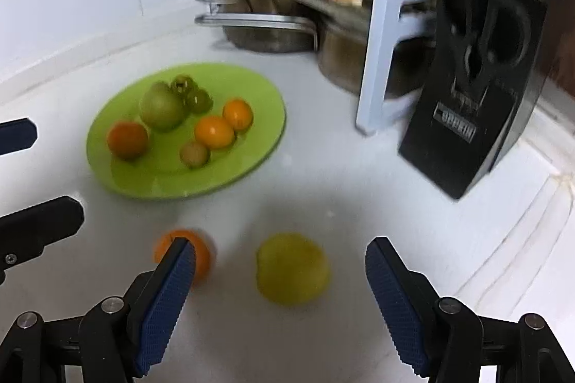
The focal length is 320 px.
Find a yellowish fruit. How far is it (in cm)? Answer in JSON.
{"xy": [291, 267], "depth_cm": 18.0}
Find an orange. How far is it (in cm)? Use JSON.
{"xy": [237, 111], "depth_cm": 30.8}
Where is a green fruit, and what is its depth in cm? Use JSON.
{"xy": [163, 111], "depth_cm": 30.5}
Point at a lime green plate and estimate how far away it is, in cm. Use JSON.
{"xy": [157, 174], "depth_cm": 27.8}
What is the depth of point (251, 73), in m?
0.38
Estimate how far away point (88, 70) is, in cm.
45.2
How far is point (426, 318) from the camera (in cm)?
6.9
